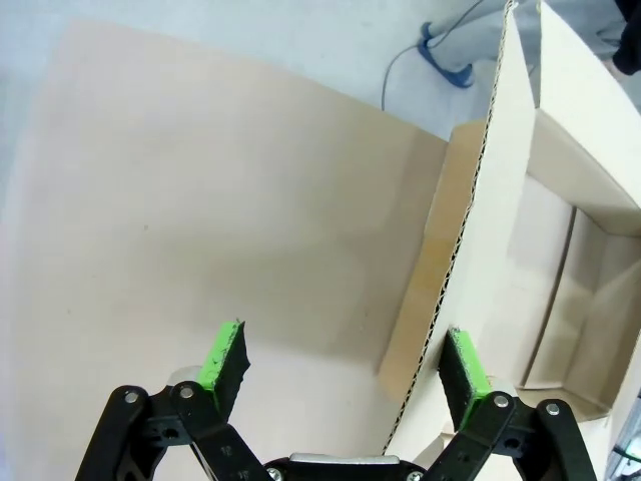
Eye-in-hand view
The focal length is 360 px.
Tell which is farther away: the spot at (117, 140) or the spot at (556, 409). spot at (117, 140)
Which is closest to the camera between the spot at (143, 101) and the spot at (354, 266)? spot at (143, 101)
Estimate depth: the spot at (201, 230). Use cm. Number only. 26.3
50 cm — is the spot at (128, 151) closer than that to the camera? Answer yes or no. yes
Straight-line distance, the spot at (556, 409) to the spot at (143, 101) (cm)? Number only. 29.8
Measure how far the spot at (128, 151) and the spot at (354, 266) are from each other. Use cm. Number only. 20.2
